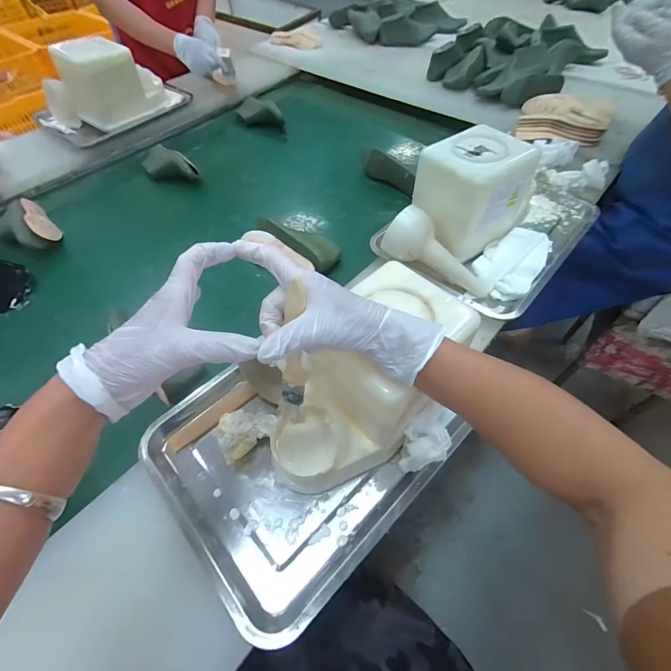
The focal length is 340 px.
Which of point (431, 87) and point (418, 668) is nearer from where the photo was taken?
point (418, 668)

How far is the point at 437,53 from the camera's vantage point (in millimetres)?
1004

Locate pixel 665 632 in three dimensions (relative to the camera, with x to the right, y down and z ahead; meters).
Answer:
(0.153, 0.138, 0.158)

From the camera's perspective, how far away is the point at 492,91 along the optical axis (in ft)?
2.985

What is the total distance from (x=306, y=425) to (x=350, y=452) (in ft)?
0.202

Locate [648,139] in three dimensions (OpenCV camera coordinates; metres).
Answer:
(0.641, -0.401, 0.695)

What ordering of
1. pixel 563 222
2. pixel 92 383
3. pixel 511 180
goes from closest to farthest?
pixel 92 383
pixel 511 180
pixel 563 222

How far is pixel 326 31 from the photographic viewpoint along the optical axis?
1.275 meters

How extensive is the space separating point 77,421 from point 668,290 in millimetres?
1063

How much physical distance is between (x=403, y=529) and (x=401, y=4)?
183.6 centimetres

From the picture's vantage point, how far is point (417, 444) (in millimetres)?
393

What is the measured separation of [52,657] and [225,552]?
0.160 meters

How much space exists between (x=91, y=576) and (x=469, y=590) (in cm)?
91.8

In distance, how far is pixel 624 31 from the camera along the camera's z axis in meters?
0.587

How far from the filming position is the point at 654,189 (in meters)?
0.681

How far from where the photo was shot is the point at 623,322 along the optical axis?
2.777ft

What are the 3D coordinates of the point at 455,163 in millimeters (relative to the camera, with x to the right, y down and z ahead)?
(182, -262, 517)

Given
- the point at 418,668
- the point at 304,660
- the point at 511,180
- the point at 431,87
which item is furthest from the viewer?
the point at 431,87

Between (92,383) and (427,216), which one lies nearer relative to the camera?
(92,383)

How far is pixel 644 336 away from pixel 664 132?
0.447 meters

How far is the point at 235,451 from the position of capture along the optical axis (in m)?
0.417

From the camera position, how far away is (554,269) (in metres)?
0.566

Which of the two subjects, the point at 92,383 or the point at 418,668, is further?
the point at 418,668
